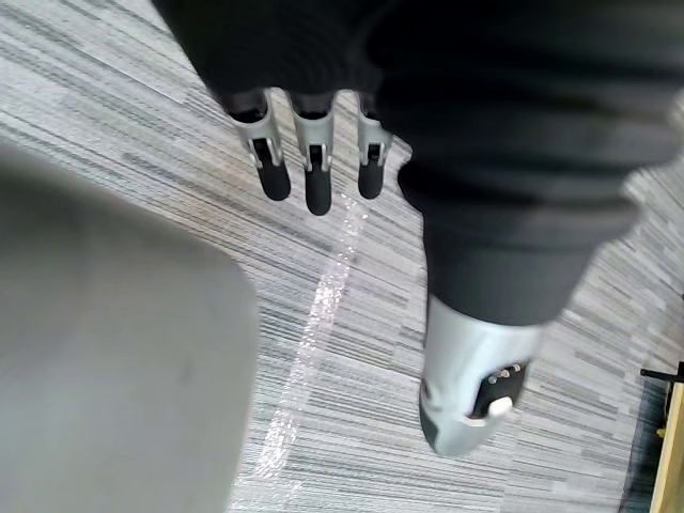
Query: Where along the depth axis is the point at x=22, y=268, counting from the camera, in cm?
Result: 10.7cm
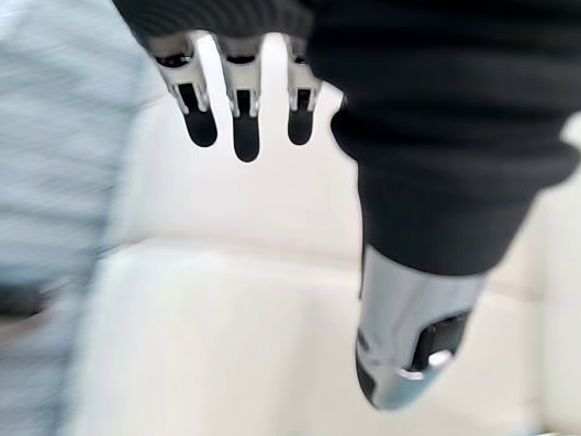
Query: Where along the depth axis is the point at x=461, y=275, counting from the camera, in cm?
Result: 6.4cm
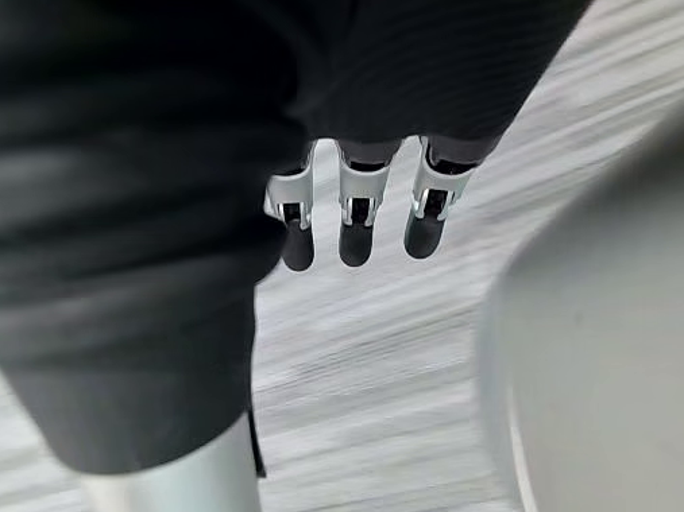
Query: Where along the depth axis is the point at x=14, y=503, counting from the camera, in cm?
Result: 68.8cm
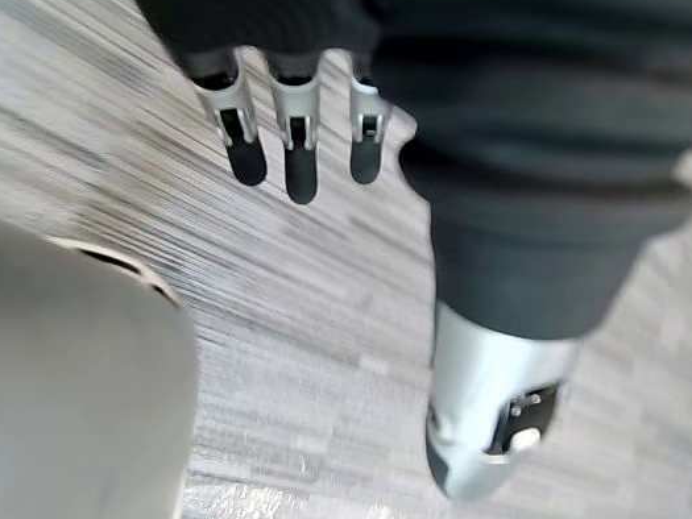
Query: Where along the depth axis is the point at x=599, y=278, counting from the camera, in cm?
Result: 7.1cm
